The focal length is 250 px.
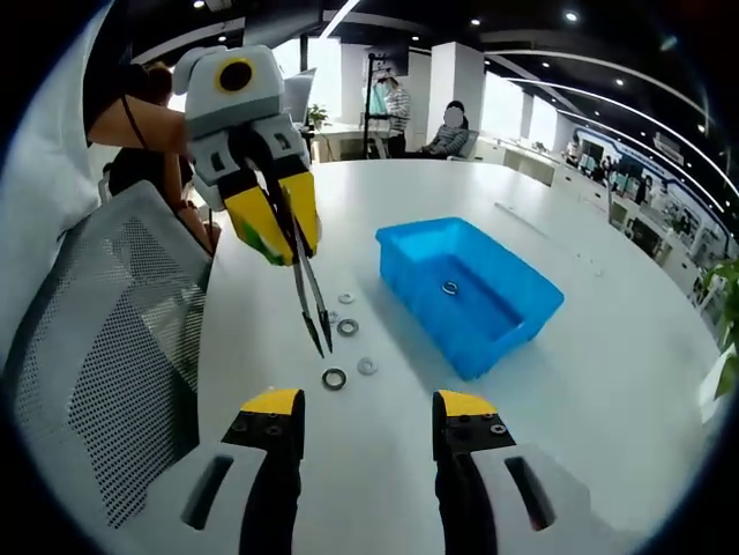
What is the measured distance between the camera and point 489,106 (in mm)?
3461

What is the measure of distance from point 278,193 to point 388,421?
15.8 cm

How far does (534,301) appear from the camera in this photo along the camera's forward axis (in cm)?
20.4

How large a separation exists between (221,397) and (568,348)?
0.326m

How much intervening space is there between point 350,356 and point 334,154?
3061 mm

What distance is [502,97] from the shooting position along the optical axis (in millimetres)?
3390

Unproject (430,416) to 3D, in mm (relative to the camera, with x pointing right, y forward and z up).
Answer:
(41, 149, -94)

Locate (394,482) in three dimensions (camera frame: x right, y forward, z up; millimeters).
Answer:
(14, 112, -123)

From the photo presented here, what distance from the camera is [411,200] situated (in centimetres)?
46.7

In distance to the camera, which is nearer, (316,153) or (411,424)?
(411,424)

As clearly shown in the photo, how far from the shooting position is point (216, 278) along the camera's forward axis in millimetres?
259

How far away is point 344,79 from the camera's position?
2921mm

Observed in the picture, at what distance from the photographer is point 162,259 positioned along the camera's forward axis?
0.690ft

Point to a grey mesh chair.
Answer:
(117, 335)

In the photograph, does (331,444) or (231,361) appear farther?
(231,361)

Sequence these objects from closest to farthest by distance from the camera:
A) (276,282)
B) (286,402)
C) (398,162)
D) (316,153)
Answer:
(286,402)
(276,282)
(398,162)
(316,153)

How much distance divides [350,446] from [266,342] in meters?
0.113

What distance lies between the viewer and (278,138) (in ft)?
0.451
